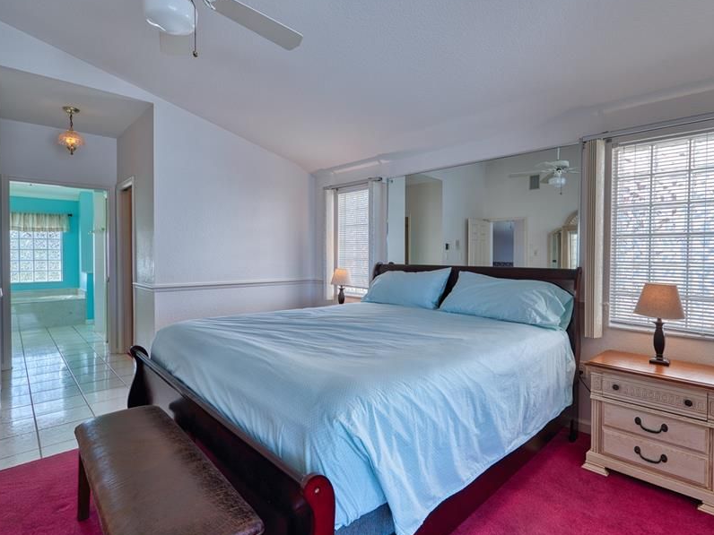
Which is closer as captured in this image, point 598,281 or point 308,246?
point 598,281

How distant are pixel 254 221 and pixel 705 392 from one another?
4.28 metres

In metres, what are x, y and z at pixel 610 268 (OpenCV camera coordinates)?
(1.72, 0.01, 2.53)

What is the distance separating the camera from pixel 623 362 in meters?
2.18

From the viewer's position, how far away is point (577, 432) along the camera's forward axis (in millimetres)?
2644

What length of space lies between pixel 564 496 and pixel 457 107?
2.66 metres

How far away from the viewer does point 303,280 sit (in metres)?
5.25

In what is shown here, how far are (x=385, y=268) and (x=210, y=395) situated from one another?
2.62m

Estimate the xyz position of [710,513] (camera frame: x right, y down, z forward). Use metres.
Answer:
(1.73, 1.20, 1.79)

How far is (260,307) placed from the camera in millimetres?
4833

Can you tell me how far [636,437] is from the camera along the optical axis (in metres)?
2.07

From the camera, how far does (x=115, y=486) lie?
52.8 inches

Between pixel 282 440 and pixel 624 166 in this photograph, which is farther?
pixel 624 166

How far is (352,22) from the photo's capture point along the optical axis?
239 cm

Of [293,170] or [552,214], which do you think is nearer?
[552,214]

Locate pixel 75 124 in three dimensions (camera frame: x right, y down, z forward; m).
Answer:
(-3.06, -1.58, 4.58)

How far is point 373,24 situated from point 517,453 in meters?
2.58

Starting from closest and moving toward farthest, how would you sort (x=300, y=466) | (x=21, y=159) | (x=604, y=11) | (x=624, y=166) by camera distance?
(x=300, y=466) < (x=604, y=11) < (x=624, y=166) < (x=21, y=159)

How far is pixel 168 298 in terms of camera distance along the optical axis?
4134 mm

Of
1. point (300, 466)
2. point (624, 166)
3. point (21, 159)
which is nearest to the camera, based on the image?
point (300, 466)

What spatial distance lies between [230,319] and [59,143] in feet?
11.5

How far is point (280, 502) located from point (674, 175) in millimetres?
2728

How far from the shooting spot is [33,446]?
2.78 m
